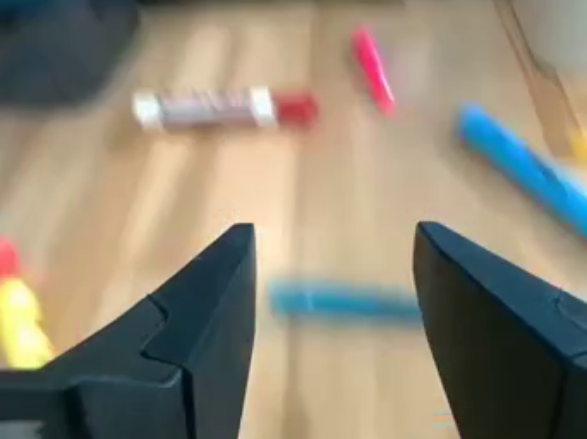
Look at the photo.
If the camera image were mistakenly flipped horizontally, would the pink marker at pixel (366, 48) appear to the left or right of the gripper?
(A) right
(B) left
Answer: (B)
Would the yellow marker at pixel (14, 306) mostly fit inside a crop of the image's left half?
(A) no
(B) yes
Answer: (B)
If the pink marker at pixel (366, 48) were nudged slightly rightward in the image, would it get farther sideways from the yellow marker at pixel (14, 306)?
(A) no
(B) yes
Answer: (B)
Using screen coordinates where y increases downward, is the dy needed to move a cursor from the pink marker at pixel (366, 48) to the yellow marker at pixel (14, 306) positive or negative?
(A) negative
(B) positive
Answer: (B)
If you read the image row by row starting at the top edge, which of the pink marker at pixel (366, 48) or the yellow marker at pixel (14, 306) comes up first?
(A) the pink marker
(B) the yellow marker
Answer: (A)
